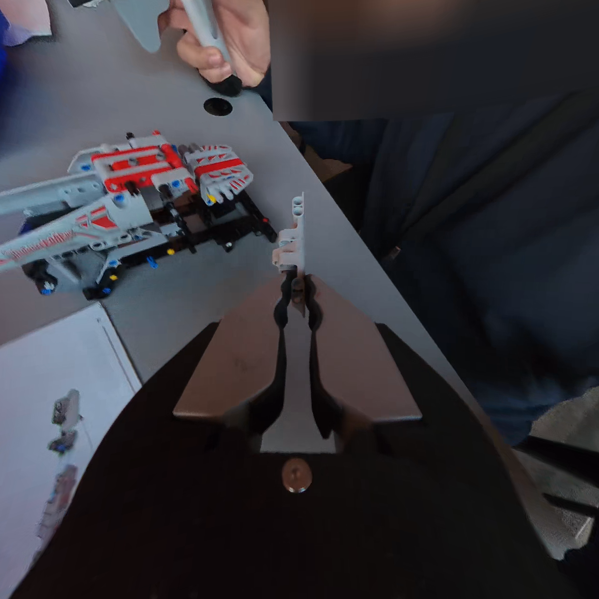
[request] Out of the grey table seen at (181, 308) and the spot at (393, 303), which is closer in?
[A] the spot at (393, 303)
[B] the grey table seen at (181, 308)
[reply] B
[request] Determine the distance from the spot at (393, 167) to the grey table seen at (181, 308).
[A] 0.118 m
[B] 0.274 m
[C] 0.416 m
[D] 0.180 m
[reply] B
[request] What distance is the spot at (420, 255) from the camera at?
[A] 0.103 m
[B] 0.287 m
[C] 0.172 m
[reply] B
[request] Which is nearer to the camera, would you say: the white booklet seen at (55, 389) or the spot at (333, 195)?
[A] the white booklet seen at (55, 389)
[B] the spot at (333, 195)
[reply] A
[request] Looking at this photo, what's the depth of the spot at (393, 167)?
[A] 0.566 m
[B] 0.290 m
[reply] B
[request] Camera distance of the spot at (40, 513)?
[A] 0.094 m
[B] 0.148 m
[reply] B
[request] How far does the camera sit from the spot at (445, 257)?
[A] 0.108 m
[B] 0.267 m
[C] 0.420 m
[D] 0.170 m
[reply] B
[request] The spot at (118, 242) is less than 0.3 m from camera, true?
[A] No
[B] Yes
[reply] B
